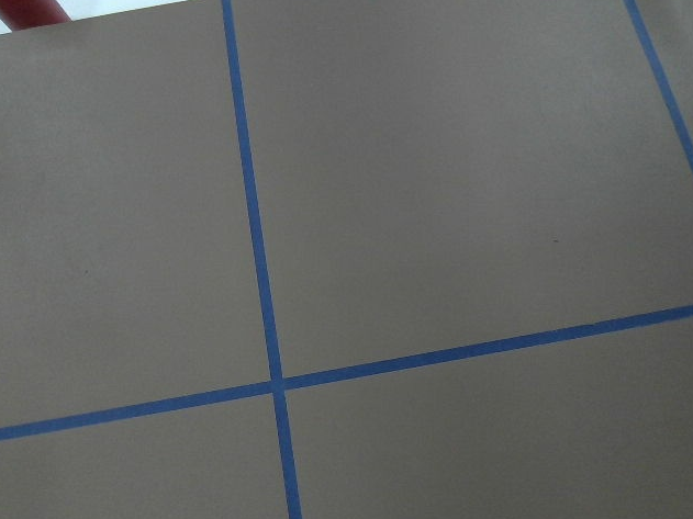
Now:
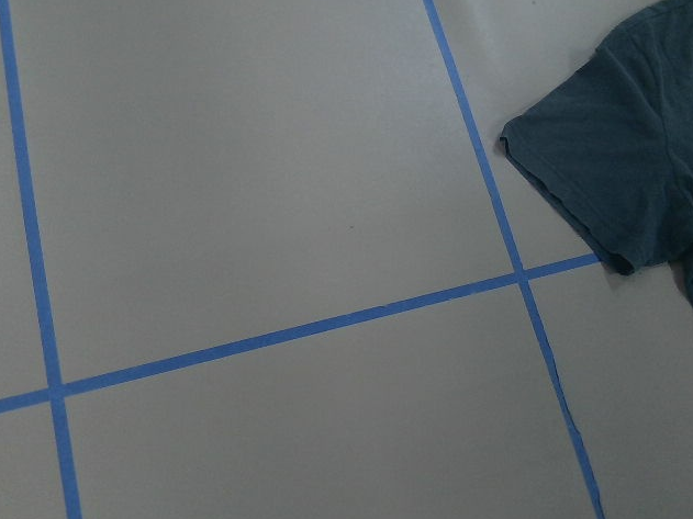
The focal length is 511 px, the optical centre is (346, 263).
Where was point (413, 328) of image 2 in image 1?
[624, 349]
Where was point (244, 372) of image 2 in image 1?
[449, 381]
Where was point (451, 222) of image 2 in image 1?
[665, 238]
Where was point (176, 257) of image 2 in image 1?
[384, 265]
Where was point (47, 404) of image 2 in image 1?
[270, 396]
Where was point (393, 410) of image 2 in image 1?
[604, 434]
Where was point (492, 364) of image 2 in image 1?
out of view
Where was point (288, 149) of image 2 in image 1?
[490, 162]
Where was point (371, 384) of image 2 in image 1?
[580, 404]
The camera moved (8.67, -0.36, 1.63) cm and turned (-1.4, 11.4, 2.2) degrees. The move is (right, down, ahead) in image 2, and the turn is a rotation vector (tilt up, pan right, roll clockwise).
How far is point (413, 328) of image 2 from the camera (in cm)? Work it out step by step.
Same point in image 1: (624, 349)
Lens distortion: small
Without the rotation = (624, 349) rotated by (1.4, -11.4, -2.2) degrees = (506, 322)
Shift in x = 506 - 413 = 93 px
Pixels from centre = 506 - 346 = 160 px
Depth = (focal length · move right - pixels from centre · move ahead) / shift = (511 · 8.67 - 160 · 1.63) / 93 = (4430.37 - 260.8) / 93 = 4169.57 / 93 = 44.8 cm
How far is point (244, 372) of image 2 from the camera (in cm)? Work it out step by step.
Same point in image 1: (449, 381)
Lens distortion: small
Without the rotation = (449, 381) rotated by (1.4, -11.4, -2.2) degrees = (350, 364)
Shift in x = 350 - 244 = 106 px
Pixels from centre = 350 - 346 = 4 px
Depth = (focal length · move right - pixels from centre · move ahead) / shift = (511 · 8.67 - 4 · 1.63) / 106 = (4430.37 - 6.52) / 106 = 4423.85 / 106 = 41.7 cm
